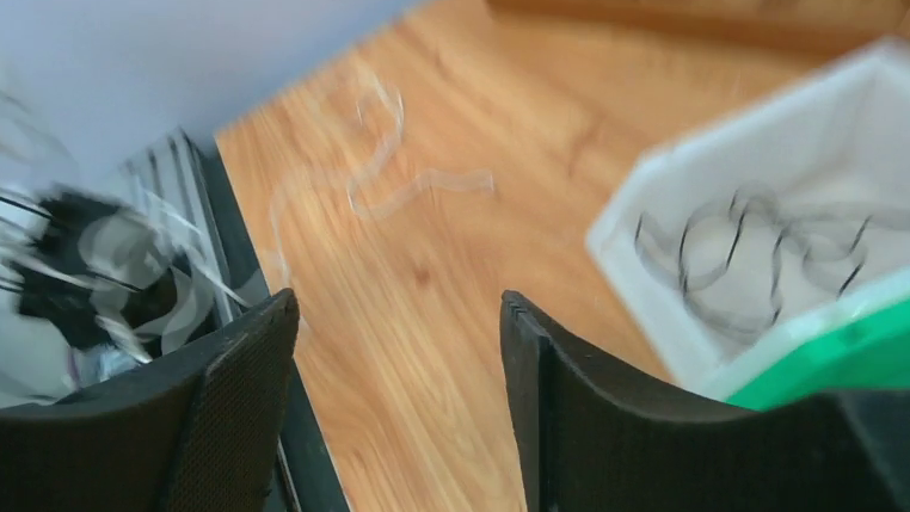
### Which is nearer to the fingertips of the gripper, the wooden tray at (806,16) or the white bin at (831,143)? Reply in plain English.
Should be the white bin.

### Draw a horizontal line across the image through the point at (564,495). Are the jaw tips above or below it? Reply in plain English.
In the image, the jaw tips are above the point at (564,495).

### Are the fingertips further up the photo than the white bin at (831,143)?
No.

